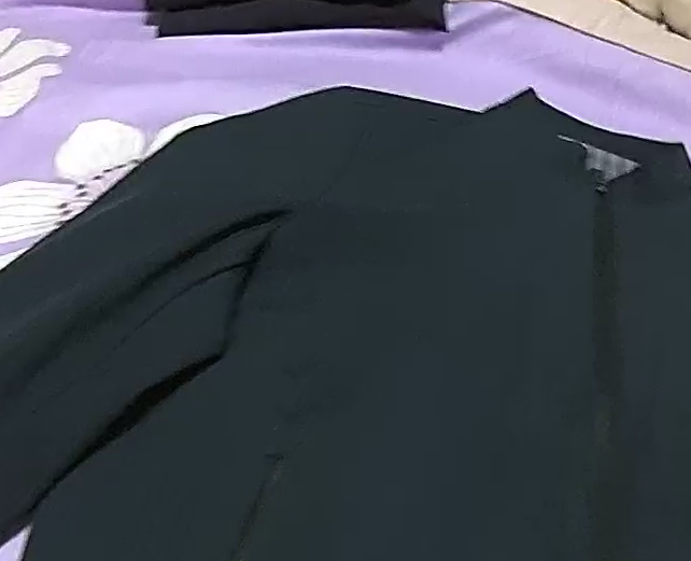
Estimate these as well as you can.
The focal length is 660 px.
From the camera's viewpoint, the farther of pixel [155, 425] and the purple floral bedspread at [1, 136] is the purple floral bedspread at [1, 136].
The real-world distance between pixel [470, 15] and the purple floral bedspread at [1, 136] is approximately 0.453 meters.
The distance from the camera to pixel [649, 260] exceeds that to pixel [210, 488] by 0.168 meters.
Pixel [344, 297] has a depth from the camera of 0.369 meters.
A straight line from pixel [259, 390] to pixel [155, 425] would be 0.055 meters long.
Measured point to point, pixel [344, 297] and pixel [649, 260] are 0.234 meters apart.
The front-to-back separation from pixel [259, 390] back to pixel [470, 15] is 0.313 meters.
From pixel [23, 446] to pixel [210, 488] it is 0.092 meters.
